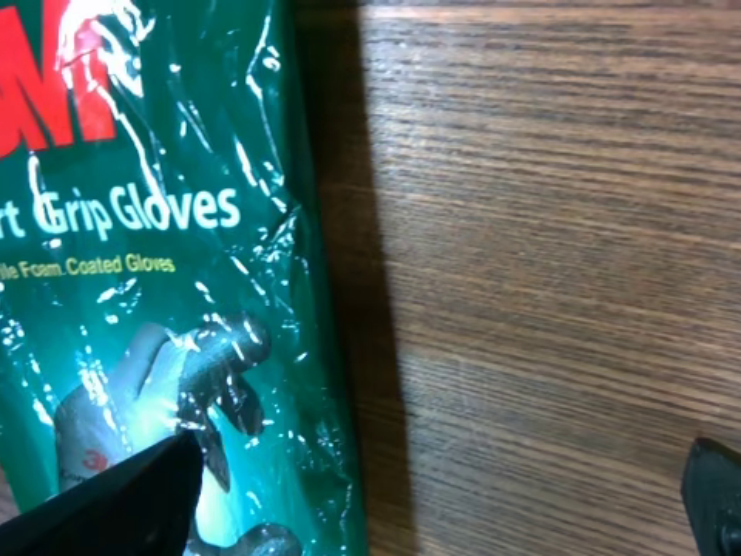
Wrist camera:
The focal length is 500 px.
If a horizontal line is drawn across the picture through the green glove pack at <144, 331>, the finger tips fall below it.
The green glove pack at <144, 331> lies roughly 8.0cm from the fingertips.
